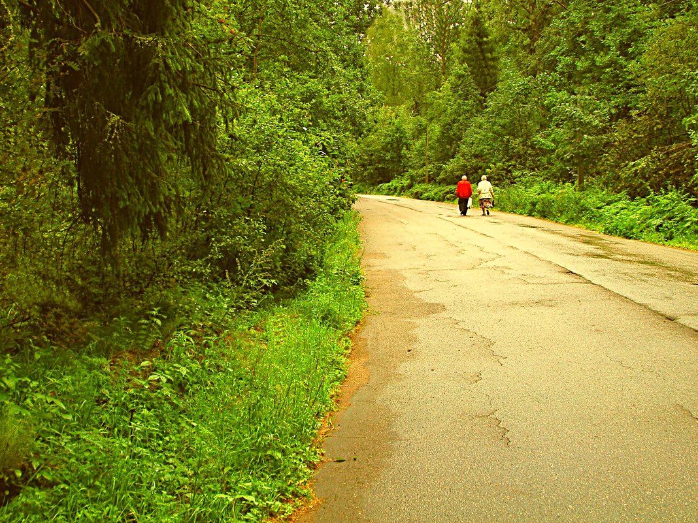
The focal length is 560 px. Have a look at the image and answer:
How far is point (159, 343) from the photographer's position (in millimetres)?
5787

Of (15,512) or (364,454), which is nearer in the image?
(15,512)

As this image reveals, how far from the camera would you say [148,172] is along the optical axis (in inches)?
203

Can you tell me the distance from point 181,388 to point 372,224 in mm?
17012

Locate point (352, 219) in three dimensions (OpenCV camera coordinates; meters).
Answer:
(0.13, -1.56, 20.77)

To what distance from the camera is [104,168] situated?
4999 millimetres

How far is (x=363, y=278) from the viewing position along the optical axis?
35.8 ft

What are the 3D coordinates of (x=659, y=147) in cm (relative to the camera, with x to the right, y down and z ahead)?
(1023, -375, 1836)

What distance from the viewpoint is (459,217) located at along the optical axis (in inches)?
915

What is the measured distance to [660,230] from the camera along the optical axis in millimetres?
16036

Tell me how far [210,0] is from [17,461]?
5415 mm

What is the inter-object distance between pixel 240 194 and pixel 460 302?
12.9 ft

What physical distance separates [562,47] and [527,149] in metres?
6.04

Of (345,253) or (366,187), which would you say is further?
(366,187)

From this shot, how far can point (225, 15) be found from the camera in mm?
8506

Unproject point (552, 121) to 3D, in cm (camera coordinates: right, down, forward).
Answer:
(1018, -699, 2786)

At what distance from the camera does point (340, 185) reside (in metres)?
16.9

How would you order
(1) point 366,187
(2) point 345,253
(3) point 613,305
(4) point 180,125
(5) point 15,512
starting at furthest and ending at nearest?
(1) point 366,187, (2) point 345,253, (3) point 613,305, (4) point 180,125, (5) point 15,512

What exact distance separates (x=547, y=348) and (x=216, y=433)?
4227mm

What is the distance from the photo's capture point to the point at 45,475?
327 cm

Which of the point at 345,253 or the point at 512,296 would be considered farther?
the point at 345,253

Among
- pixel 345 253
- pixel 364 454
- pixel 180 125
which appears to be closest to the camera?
pixel 364 454

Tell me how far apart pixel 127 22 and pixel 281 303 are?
447 cm
